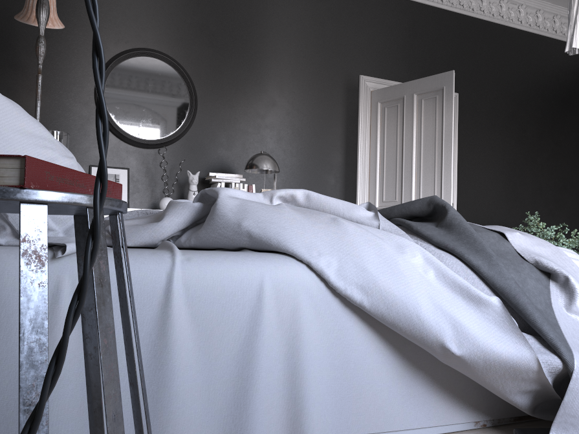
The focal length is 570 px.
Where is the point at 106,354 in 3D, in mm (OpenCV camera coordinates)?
(-273, 205, 860)

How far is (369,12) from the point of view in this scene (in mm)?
6411

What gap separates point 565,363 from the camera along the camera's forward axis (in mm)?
1657

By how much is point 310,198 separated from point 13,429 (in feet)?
3.86

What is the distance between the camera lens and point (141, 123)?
17.3 ft

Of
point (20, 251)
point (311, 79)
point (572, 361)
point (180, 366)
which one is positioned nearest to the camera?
point (20, 251)

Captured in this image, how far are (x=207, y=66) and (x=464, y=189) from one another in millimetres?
3384

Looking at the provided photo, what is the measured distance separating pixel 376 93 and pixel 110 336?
5.79 m

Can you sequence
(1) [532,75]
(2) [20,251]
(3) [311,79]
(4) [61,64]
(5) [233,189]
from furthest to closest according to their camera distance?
(1) [532,75] > (3) [311,79] > (4) [61,64] > (5) [233,189] > (2) [20,251]

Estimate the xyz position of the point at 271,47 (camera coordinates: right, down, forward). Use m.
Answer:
(-0.18, -1.73, 5.89)

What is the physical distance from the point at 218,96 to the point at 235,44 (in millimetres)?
564

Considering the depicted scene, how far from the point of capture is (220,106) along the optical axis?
5.64 meters

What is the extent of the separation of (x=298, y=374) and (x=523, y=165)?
21.4 ft

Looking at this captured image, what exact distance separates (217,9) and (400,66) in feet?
7.18

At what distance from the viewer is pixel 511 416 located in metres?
1.98

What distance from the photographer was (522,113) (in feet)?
24.1

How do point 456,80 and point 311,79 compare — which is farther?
point 456,80

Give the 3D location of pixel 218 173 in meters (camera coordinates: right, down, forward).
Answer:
(-0.64, -0.40, 5.28)

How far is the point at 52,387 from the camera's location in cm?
29

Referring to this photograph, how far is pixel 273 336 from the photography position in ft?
5.28

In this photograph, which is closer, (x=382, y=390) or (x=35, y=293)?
(x=35, y=293)

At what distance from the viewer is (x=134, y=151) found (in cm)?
528

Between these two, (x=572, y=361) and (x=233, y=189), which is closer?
(x=572, y=361)
